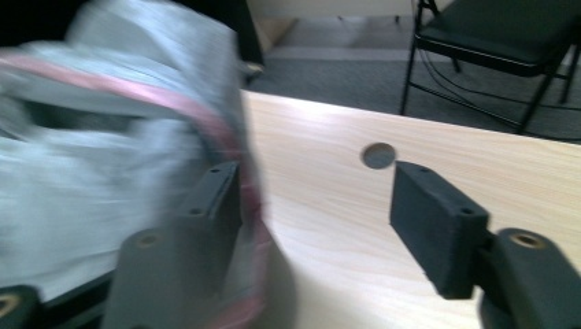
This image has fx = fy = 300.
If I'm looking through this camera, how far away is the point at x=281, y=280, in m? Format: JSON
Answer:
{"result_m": 0.357}
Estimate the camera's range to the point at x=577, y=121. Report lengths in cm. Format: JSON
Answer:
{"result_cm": 107.4}
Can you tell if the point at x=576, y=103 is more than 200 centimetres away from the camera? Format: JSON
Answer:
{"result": false}
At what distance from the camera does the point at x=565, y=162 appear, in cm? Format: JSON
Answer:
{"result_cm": 35.1}
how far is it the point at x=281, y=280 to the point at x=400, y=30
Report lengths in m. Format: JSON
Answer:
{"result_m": 1.794}
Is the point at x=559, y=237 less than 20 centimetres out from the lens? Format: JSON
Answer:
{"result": false}
